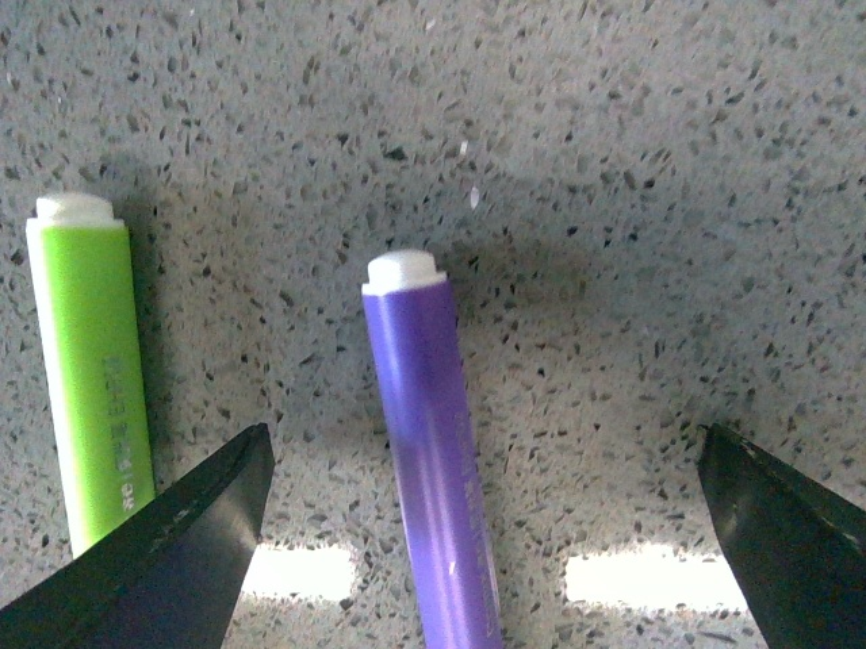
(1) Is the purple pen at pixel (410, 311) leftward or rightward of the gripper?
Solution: left
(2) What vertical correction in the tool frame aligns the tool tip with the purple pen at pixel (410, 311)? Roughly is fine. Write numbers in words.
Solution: up by three centimetres
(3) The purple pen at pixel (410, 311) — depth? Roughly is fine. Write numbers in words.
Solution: nine centimetres
